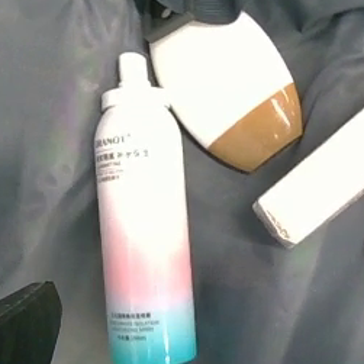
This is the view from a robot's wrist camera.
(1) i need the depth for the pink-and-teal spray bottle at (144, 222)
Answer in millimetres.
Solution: 274
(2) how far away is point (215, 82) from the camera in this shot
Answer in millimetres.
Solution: 287
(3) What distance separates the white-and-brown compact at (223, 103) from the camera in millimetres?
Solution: 287
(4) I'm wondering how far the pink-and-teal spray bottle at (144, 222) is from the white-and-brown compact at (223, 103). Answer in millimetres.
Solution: 72
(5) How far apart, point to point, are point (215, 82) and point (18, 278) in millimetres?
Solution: 147
